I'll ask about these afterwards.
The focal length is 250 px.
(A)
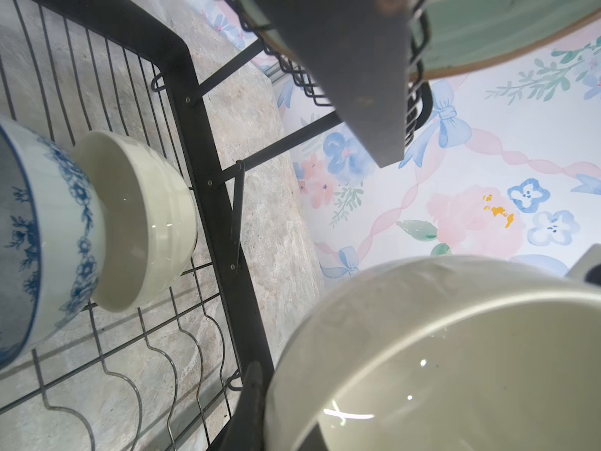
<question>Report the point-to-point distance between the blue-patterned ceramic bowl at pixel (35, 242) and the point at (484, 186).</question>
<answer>Around 0.723 m</answer>
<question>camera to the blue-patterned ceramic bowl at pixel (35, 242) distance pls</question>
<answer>Around 0.085 m</answer>
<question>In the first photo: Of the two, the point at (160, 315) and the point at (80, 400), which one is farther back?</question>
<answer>The point at (160, 315)</answer>
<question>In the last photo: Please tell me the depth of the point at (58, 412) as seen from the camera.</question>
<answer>Around 0.155 m</answer>
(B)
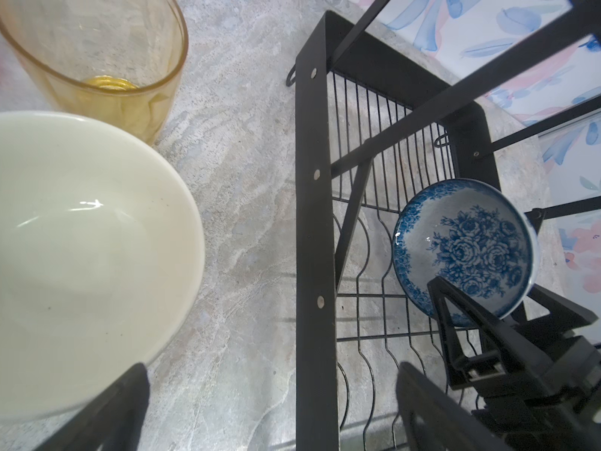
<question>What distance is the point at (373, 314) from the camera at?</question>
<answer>Around 0.289 m</answer>
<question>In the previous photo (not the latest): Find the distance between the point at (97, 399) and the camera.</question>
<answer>Around 0.177 m</answer>
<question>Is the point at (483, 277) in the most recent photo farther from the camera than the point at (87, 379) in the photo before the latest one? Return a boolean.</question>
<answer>True</answer>
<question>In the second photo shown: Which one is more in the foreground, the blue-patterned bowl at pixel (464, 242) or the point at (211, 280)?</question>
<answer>The point at (211, 280)</answer>
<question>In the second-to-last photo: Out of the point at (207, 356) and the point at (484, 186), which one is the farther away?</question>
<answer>The point at (484, 186)</answer>
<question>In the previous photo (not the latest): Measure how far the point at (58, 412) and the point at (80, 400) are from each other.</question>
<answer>Around 0.014 m</answer>
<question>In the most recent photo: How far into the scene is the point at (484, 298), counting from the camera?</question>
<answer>Around 0.232 m</answer>
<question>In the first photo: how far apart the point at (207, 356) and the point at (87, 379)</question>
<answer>Around 0.126 m</answer>
